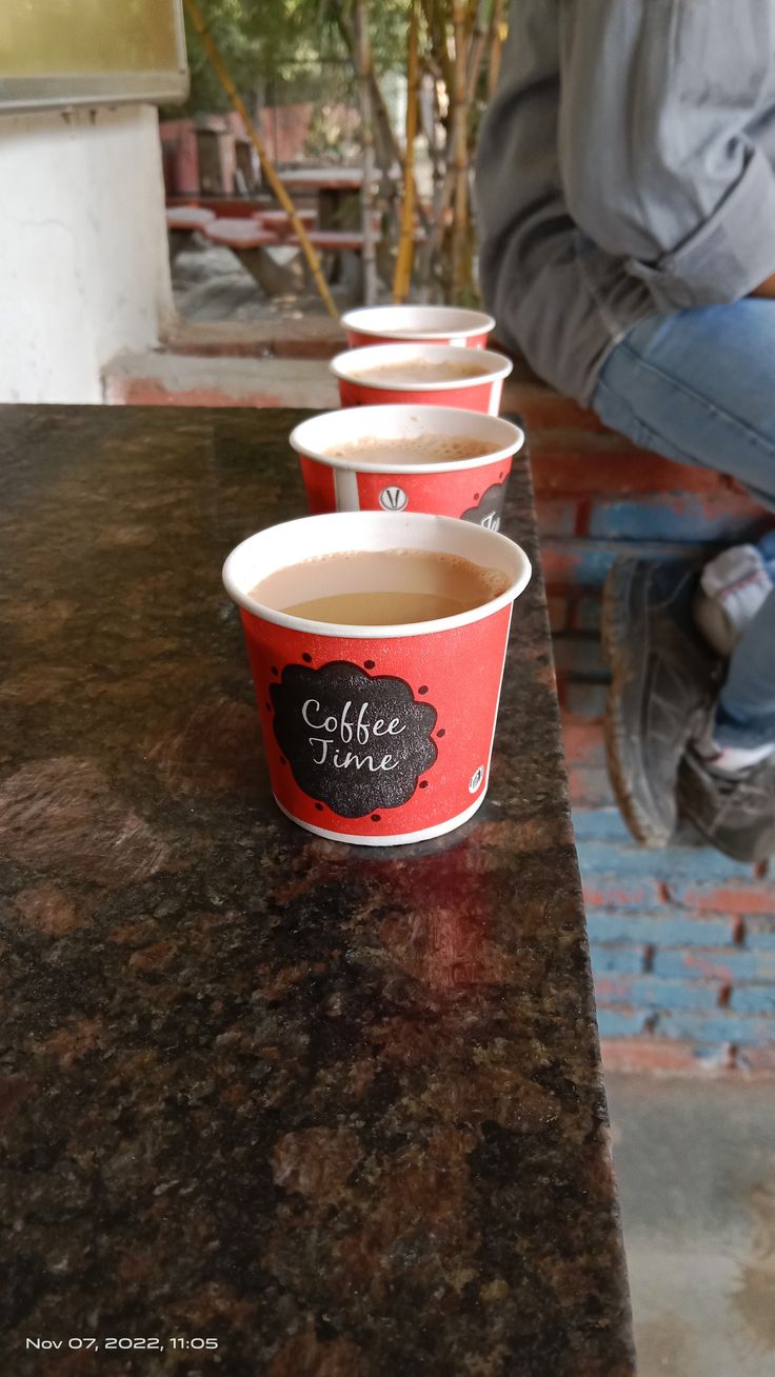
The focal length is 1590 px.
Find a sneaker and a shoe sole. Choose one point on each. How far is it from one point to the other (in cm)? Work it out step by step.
Sneaker: pixel (653, 689), depth ~ 141.0 cm
Shoe sole: pixel (616, 715), depth ~ 142.2 cm
Gap across the image ~ 3.9 cm
Depth gap = 142.2 - 141.0 = 1.2 cm
Distance = sqrt(gap across the image**2 + depth gap**2) = sqrt(3.9**2 + 1.2**2) = 4.1 cm
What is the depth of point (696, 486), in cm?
143.0
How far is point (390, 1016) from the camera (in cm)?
70.4
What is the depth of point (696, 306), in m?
1.217
